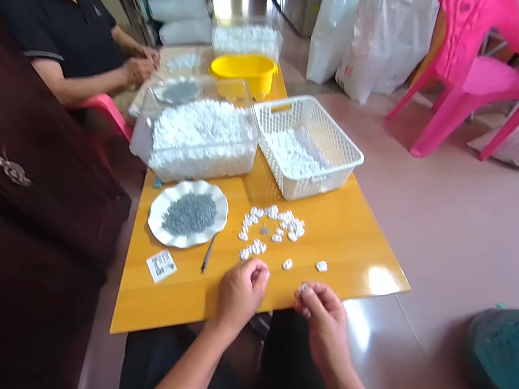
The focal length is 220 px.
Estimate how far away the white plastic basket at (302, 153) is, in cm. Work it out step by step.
Edges: (285, 98), (328, 191)
True span: about 29.6 cm
Apparent span = sqrt((328 - 285)^2 + (191 - 98)^2) = 102 px
Depth = focal length * true span / apparent span = 220 * 29.6 / 102 = 63.8 cm
